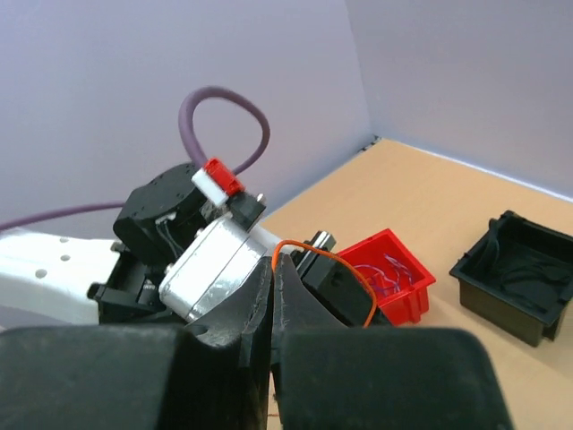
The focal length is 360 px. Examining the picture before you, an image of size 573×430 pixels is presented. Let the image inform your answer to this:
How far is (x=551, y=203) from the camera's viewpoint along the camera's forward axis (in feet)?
1.89

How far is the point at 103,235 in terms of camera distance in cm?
67.7

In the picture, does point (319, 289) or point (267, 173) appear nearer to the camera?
point (319, 289)

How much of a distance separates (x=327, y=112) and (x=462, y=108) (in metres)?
0.29

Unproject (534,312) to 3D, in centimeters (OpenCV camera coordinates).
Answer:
(27.1, 10.4, 38.6)

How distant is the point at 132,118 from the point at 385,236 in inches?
18.52

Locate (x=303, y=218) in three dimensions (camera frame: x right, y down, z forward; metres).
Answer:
(0.031, 0.001, 0.756)

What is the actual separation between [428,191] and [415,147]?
0.16 m

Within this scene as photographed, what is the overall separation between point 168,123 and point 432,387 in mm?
686

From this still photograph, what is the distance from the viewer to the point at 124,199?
66.4 cm

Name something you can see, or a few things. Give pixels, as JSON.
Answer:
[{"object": "orange cable", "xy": [358, 273]}]

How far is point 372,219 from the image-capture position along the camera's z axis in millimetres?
686

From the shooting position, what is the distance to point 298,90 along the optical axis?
0.76 metres

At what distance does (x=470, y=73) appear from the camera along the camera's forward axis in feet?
1.94

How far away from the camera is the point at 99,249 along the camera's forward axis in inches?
11.21

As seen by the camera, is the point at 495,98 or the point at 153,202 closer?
the point at 153,202

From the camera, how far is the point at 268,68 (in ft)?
2.30

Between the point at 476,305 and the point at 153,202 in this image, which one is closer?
the point at 153,202
